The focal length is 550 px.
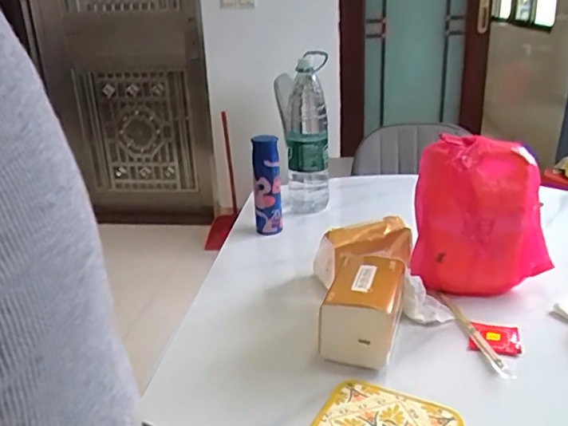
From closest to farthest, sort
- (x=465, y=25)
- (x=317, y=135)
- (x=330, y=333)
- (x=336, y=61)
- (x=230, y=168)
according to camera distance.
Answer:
1. (x=330, y=333)
2. (x=317, y=135)
3. (x=465, y=25)
4. (x=336, y=61)
5. (x=230, y=168)

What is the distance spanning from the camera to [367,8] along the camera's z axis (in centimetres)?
227.6

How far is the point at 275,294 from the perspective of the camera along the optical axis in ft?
2.98

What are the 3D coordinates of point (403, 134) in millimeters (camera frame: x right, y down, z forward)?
(303, -200, 1390)

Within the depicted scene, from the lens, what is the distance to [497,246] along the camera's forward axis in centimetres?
83.2

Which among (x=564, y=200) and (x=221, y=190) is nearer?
(x=564, y=200)

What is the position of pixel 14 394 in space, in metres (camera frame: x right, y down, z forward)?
(-0.073, 0.049, 0.149)

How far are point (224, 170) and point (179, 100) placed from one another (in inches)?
17.20

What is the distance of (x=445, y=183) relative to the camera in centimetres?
81.0

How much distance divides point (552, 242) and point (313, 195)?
49.0 cm

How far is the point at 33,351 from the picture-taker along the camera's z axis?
152 mm

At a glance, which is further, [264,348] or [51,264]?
[264,348]

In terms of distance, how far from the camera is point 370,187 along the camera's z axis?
145.5 centimetres

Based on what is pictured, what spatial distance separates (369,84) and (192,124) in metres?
0.98

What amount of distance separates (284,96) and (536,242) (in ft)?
4.87

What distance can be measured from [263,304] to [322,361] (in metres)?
0.21

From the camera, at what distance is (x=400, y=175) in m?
1.40

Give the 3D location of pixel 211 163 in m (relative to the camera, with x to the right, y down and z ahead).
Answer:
(-0.389, -0.262, 2.915)

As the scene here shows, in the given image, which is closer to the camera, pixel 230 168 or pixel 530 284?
pixel 530 284

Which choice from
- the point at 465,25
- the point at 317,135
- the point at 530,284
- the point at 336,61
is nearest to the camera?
the point at 530,284

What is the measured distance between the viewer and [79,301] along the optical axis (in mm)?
167

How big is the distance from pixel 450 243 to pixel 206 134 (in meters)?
2.16

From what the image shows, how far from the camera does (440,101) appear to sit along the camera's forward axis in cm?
224.5
